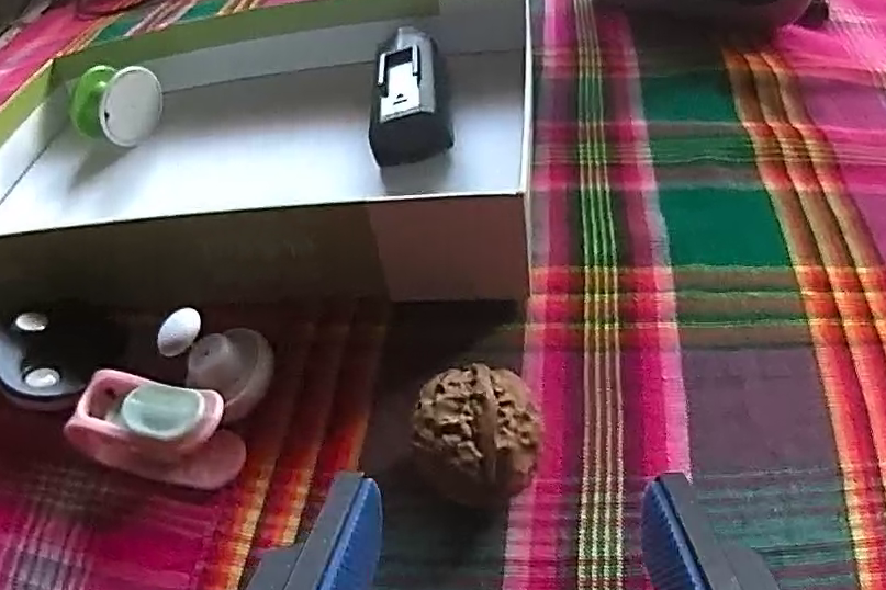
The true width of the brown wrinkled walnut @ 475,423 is 1.0 inches.
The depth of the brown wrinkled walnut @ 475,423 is 5.2 inches.
